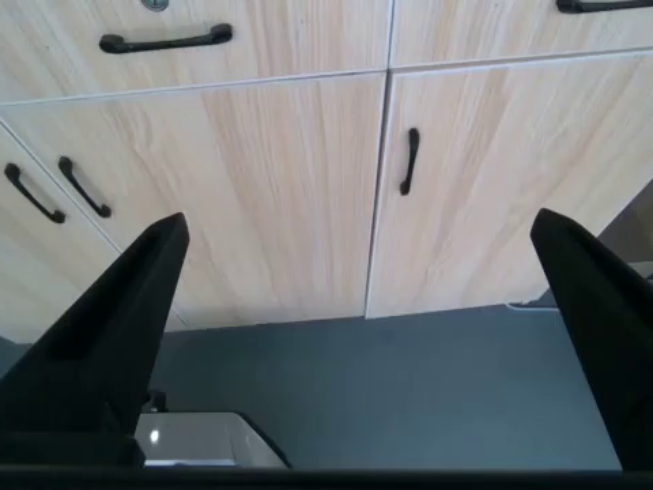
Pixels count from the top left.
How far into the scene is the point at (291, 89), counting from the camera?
49.3 centimetres.

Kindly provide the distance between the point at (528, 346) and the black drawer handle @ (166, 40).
103.5 centimetres.

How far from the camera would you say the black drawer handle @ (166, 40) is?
42.7 centimetres.

